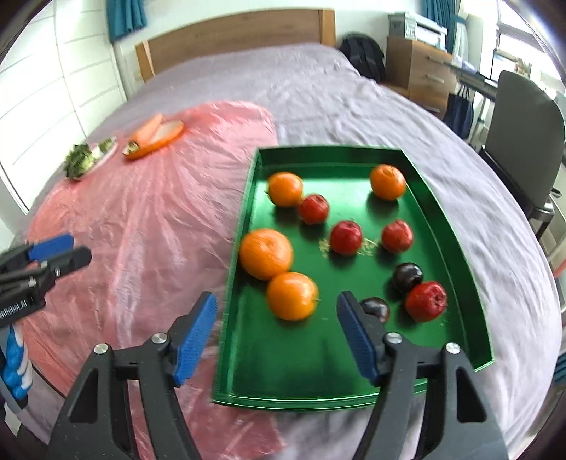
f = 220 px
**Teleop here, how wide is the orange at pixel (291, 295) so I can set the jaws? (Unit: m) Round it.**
0.04 m

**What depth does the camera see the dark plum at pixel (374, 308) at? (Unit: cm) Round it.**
15 cm

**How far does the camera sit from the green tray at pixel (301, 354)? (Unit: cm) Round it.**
15 cm

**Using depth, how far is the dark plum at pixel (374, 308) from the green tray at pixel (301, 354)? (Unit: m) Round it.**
0.07 m

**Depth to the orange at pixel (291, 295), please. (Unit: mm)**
152 mm

